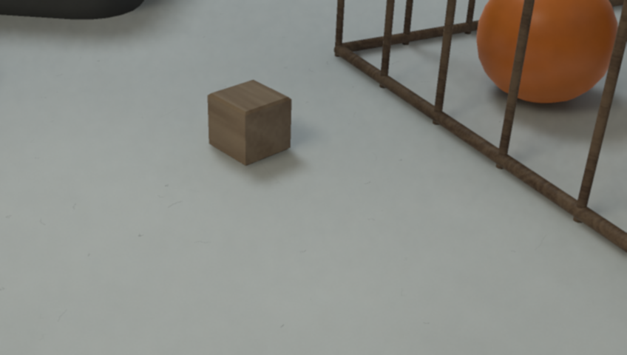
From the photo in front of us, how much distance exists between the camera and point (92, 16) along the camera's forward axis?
50.9 cm

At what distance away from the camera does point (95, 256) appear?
0.972 feet

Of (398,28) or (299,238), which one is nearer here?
(299,238)

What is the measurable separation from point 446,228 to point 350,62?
163 millimetres

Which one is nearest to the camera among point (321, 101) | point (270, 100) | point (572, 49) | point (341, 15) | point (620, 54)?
point (620, 54)

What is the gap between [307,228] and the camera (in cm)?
31.7

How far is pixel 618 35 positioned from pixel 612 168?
0.311 ft

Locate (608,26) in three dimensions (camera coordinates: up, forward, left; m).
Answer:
(0.073, 0.393, -0.142)

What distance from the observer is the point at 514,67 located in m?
0.34

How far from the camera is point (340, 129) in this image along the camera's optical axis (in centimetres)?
39.2

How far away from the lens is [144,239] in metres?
0.31

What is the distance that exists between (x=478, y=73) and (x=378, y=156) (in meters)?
0.12

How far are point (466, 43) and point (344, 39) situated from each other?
0.07m

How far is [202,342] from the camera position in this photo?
25.9 cm

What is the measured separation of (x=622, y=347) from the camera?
0.866 feet

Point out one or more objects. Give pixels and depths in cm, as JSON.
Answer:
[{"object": "cube", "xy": [249, 121], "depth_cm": 34.7}]

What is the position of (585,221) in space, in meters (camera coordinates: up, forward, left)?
(-0.017, 0.321, -0.107)

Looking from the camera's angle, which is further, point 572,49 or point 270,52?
point 270,52
